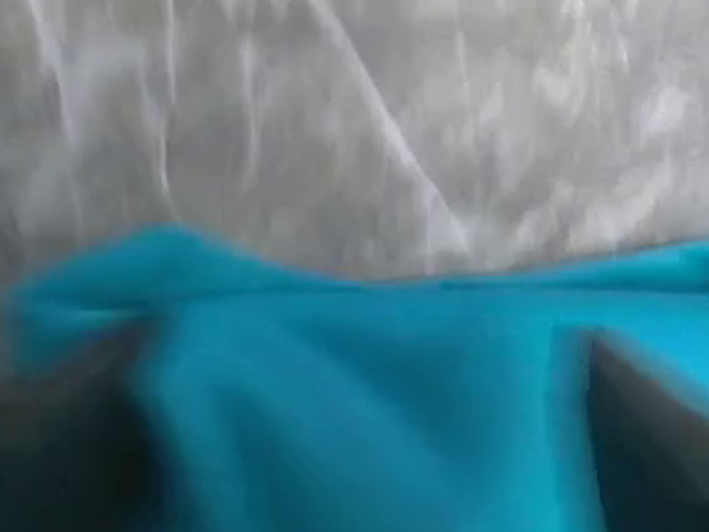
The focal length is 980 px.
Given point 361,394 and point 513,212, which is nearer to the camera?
point 361,394

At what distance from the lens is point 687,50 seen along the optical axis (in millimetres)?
241

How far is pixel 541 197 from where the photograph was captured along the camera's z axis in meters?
0.21

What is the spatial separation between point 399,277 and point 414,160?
23 mm

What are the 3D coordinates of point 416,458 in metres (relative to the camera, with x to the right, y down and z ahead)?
(0.011, 0.032, 0.165)

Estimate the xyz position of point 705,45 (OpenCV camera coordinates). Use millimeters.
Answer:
(91, -57, 246)

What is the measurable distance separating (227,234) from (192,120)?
20 millimetres

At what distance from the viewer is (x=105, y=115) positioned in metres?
0.16

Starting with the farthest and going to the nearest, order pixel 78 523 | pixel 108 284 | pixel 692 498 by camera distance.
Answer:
pixel 108 284, pixel 78 523, pixel 692 498

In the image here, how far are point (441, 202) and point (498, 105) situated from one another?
1.05 inches

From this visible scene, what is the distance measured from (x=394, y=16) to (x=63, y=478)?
0.383 ft

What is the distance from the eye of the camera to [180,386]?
0.489 feet

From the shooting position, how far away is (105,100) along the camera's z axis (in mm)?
158

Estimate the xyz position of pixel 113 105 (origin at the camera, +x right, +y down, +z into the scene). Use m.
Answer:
(-0.039, -0.026, 0.158)

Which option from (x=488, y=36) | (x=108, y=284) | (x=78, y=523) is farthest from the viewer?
(x=488, y=36)

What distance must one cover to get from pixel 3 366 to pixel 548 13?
0.447 ft

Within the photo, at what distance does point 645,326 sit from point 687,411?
3.97 inches

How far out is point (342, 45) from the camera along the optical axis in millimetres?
183

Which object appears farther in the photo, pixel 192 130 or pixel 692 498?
pixel 192 130

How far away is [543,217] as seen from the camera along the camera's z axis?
0.21 m

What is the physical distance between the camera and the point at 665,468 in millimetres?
90

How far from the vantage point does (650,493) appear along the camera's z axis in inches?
3.65

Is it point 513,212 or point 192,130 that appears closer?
point 192,130
